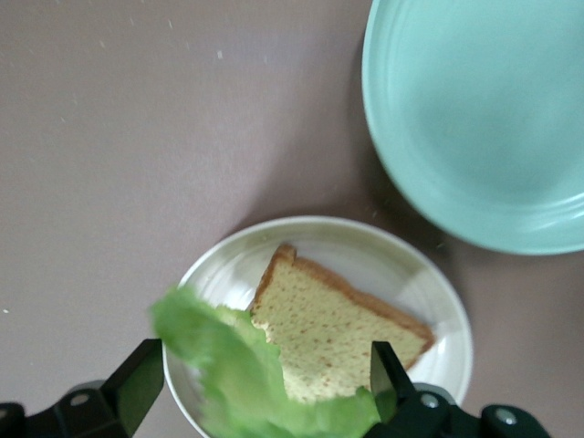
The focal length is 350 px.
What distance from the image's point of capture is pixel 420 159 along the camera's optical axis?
0.661 feet

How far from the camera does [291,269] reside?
0.208 meters

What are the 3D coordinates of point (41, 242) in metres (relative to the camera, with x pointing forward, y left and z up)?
(0.249, 0.180, -0.015)

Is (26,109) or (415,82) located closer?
(415,82)

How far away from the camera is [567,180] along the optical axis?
205 millimetres

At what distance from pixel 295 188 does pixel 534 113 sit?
5.64 inches

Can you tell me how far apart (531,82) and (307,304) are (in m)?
0.178

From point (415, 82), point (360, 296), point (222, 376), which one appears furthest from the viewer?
point (360, 296)

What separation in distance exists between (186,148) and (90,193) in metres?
0.076

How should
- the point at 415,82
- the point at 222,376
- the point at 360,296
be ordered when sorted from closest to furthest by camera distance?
the point at 222,376
the point at 415,82
the point at 360,296

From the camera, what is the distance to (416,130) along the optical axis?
0.200 m

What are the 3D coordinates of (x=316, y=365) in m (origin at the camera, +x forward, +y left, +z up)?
(0.224, -0.014, -0.092)

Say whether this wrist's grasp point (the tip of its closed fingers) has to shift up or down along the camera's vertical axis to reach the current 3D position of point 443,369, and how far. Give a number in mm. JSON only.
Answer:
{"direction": "down", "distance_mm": 36}

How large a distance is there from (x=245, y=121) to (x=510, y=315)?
21.6cm

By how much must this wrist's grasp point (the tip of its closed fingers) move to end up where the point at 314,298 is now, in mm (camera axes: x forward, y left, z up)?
(48, -23, 13)

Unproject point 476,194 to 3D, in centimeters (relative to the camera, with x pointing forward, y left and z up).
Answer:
(20.7, -10.8, 1.5)

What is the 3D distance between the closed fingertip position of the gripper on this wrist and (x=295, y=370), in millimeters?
72

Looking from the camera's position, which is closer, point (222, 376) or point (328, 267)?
point (222, 376)

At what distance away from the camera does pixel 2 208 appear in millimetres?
244

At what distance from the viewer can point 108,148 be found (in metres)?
0.227

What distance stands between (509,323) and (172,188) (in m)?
0.244

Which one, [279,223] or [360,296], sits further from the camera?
[360,296]

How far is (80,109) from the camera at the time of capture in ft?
0.726

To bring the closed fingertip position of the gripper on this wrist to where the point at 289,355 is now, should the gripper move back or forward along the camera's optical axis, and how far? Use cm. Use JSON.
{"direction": "forward", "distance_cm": 5.8}

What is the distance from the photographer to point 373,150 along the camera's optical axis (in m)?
0.213

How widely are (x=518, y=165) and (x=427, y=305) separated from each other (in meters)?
0.099

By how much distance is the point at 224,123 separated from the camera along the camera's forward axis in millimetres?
216
